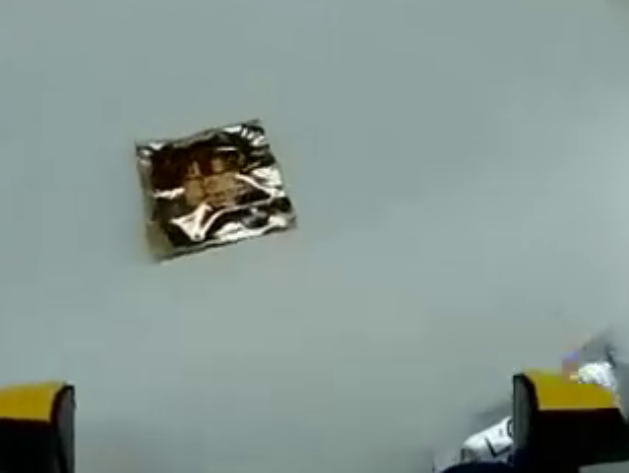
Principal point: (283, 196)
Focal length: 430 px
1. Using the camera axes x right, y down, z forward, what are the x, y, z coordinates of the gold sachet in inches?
(-1.1, 0.0, 7.6)
